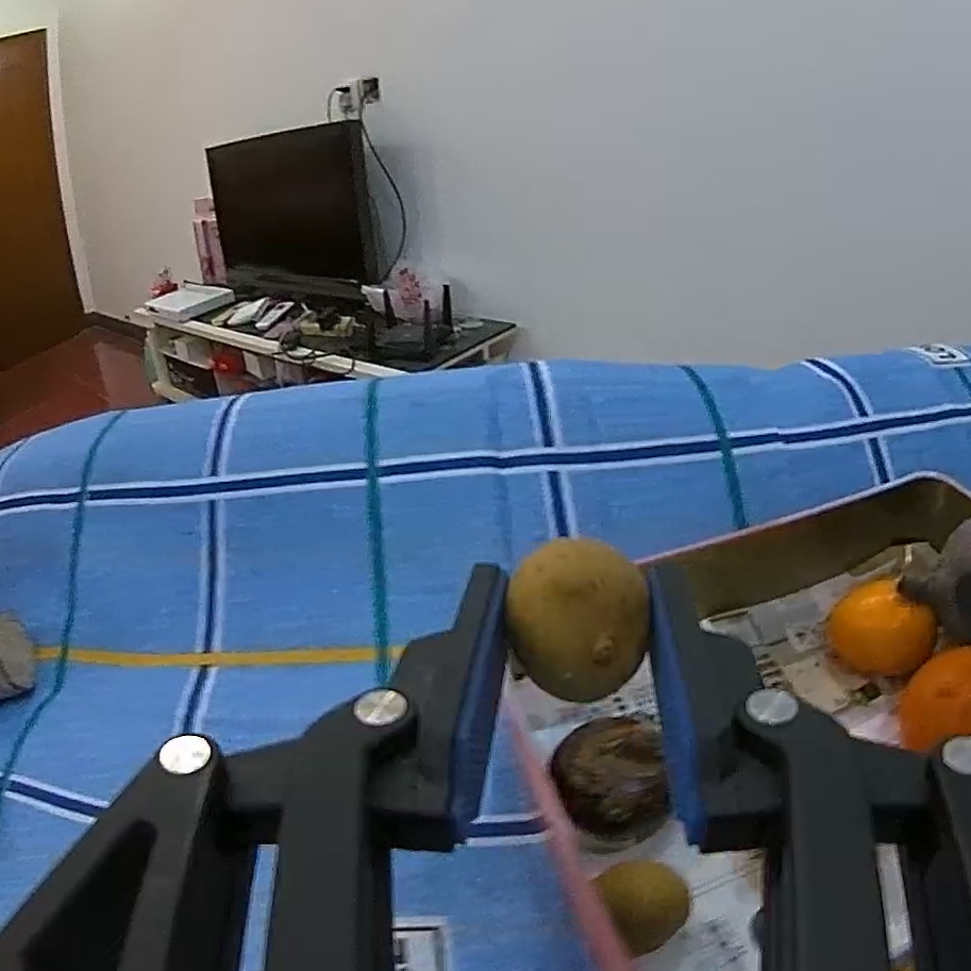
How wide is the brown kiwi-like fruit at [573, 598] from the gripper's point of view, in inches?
The brown kiwi-like fruit at [573, 598]: about 1 in.
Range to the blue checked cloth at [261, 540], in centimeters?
26 cm.
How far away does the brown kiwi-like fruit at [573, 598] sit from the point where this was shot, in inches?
It's roughly 4 in from the lens.
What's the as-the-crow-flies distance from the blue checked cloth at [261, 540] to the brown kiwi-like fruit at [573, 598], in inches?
I get 8 in.
